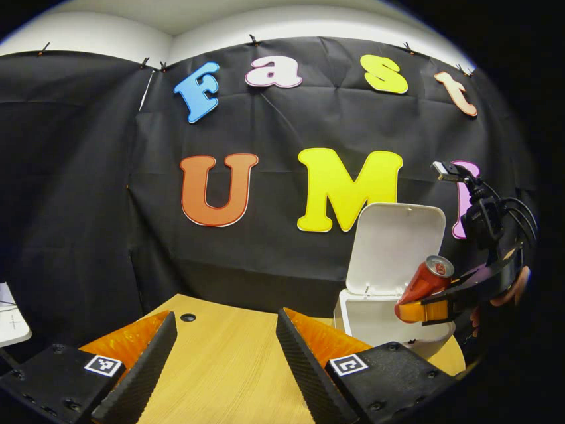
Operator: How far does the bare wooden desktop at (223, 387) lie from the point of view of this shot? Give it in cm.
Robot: ~28.2cm
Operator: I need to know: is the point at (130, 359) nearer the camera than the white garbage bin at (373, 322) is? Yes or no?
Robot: Yes
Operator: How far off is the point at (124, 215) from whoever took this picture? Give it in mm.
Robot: ~663mm
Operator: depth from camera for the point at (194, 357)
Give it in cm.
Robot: ~36.1cm
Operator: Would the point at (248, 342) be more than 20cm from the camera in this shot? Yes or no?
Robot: Yes
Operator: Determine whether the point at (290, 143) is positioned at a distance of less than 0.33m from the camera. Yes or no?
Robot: No
